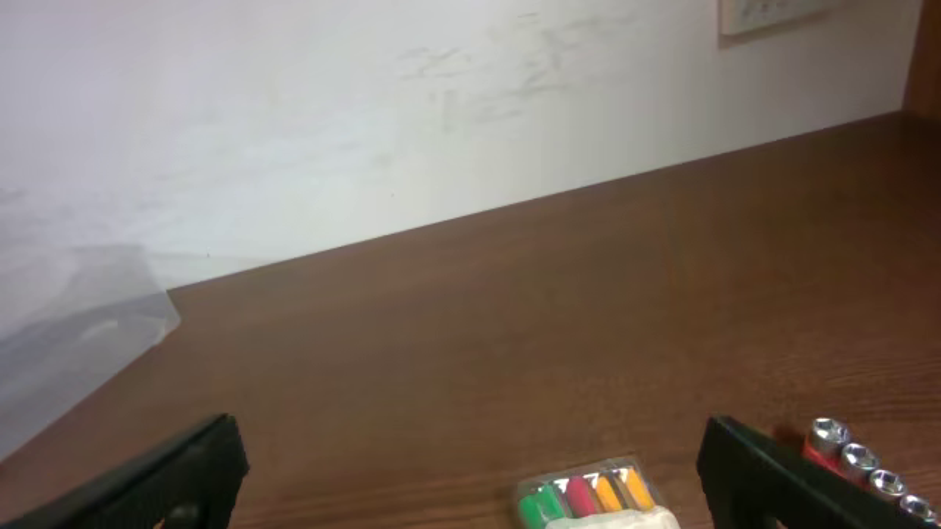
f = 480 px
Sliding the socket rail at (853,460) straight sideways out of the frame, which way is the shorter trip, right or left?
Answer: Right
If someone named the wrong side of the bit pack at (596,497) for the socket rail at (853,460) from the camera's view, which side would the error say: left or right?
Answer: Left
